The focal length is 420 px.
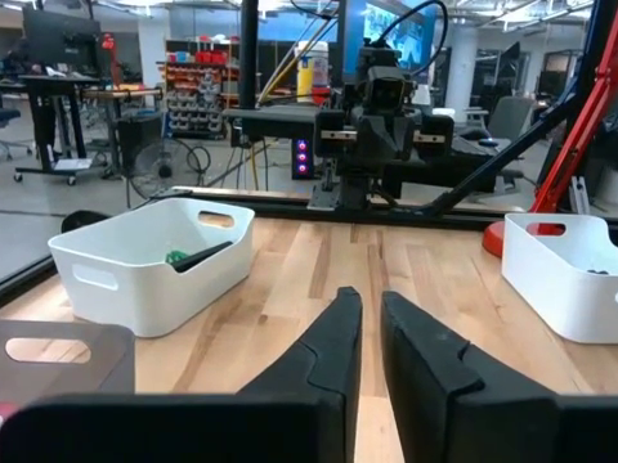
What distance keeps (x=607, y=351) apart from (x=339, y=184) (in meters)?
0.45

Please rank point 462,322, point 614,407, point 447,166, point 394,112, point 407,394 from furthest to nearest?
point 447,166, point 394,112, point 462,322, point 407,394, point 614,407

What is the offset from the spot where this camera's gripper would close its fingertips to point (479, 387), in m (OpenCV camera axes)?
(0.008, 0.002, -0.051)

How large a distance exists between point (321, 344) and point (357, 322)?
1.4 cm

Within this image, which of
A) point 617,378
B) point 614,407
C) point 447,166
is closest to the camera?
point 614,407

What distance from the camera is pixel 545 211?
0.55m

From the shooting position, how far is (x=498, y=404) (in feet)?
0.15

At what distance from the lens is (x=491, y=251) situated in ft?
1.86

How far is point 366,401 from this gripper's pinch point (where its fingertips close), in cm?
23.3

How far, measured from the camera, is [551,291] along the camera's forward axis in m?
0.41

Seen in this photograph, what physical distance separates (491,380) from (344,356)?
23 mm

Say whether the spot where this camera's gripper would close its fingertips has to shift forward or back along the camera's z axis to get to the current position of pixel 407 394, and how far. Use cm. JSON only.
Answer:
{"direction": "back", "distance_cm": 3.0}

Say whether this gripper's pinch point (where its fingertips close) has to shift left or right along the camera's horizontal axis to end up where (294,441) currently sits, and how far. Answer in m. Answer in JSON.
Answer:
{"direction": "left", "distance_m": 0.018}

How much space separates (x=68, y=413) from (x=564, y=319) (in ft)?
1.45

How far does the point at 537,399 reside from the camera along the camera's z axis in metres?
0.04

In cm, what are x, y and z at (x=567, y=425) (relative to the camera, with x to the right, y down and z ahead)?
(2.2, 1.7, 3.4)

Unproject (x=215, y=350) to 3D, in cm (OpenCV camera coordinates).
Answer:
(-8.0, 10.3, 36.5)

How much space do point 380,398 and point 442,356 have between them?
0.27 metres

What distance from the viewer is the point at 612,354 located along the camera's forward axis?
36.4cm

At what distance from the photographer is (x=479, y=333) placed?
387mm

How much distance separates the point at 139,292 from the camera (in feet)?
1.25

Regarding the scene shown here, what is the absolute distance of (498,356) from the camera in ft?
1.17

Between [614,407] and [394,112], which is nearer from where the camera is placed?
[614,407]

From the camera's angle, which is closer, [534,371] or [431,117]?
[534,371]

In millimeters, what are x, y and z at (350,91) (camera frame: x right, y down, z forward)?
(56, -184, 548)

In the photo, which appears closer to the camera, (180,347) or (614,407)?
(614,407)

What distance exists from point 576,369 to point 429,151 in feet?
1.10
